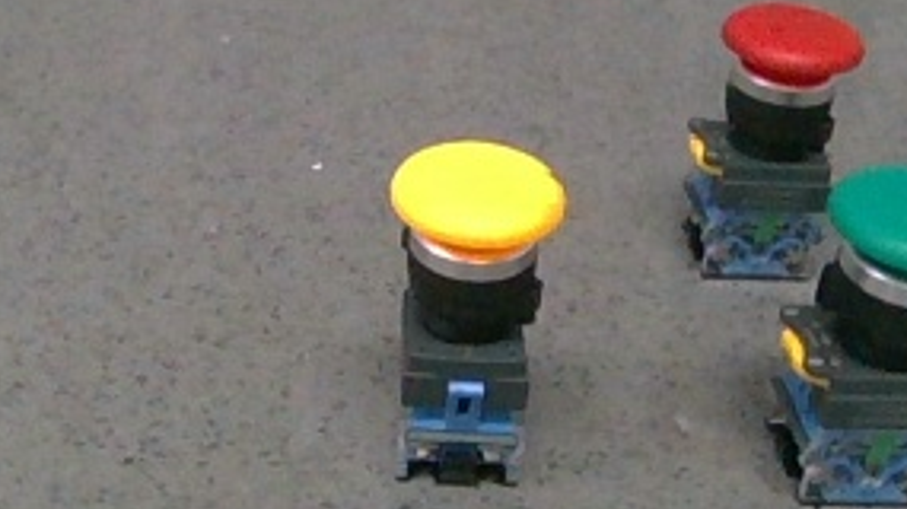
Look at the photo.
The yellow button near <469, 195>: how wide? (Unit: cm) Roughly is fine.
Approx. 4 cm
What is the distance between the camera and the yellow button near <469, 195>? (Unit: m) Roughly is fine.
Approx. 0.27 m
